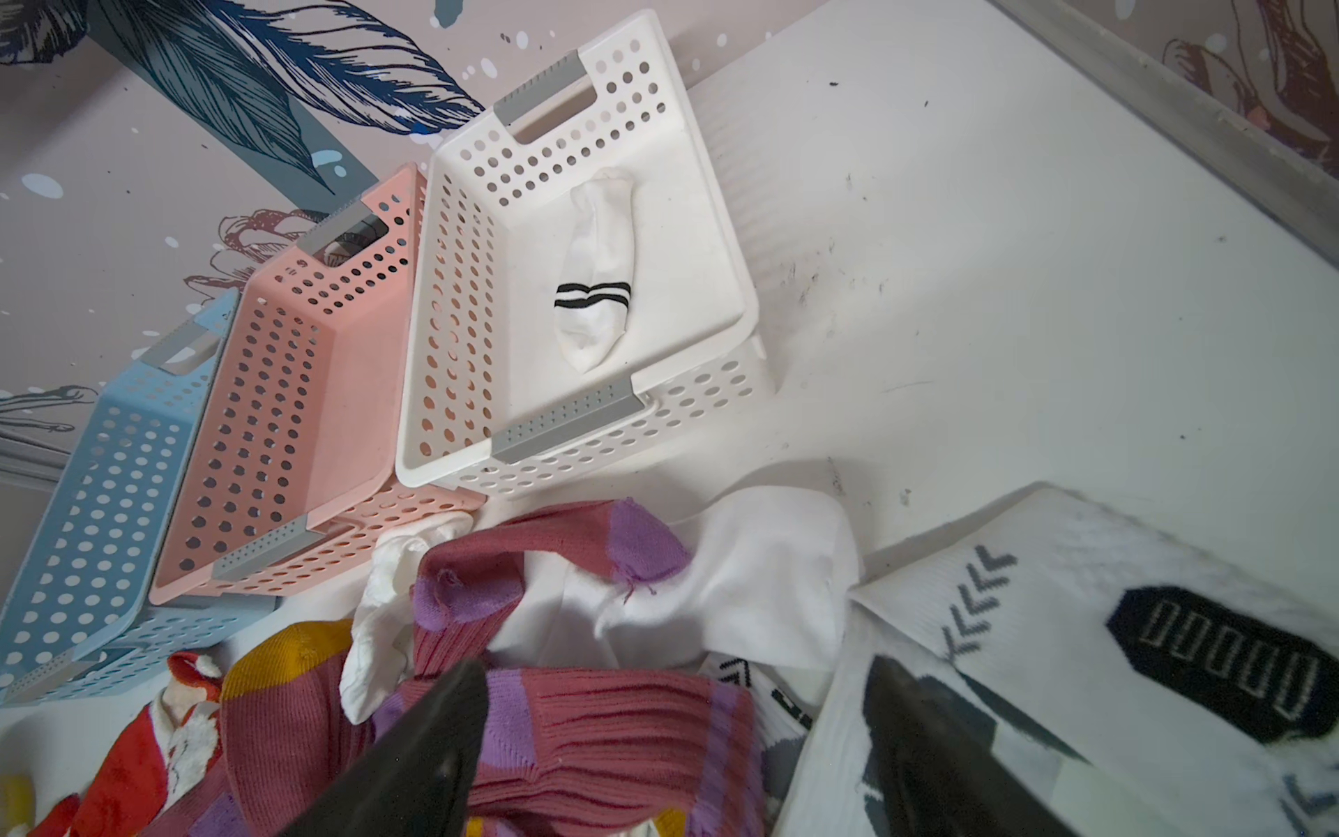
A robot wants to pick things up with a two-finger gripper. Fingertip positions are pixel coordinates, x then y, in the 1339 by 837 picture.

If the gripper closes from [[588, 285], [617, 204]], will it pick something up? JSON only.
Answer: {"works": false, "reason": "slips"}

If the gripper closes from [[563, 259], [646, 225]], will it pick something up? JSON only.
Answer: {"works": true}

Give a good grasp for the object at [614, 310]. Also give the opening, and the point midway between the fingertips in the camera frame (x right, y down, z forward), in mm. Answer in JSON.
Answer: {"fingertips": [[556, 278], [656, 256]], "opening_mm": 90, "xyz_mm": [-52, -106, 364]}

